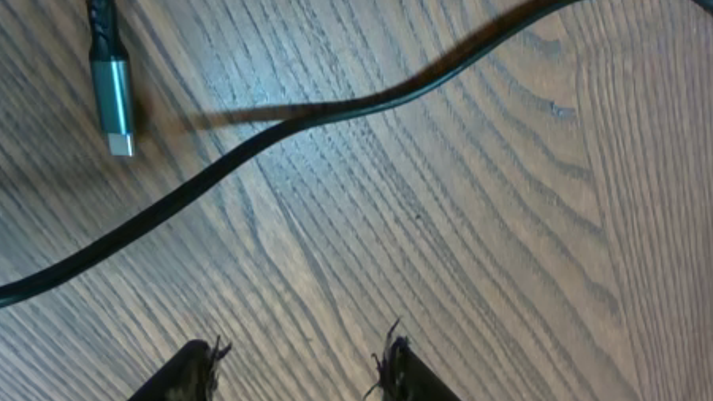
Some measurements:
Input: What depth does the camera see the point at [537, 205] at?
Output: About 22.5 cm.
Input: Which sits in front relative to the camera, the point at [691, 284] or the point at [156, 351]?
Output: The point at [156, 351] sits closer.
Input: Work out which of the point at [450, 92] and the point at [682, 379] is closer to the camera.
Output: The closer one is the point at [450, 92].
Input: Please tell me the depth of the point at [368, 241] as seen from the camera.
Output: I'd say 19.6 cm.
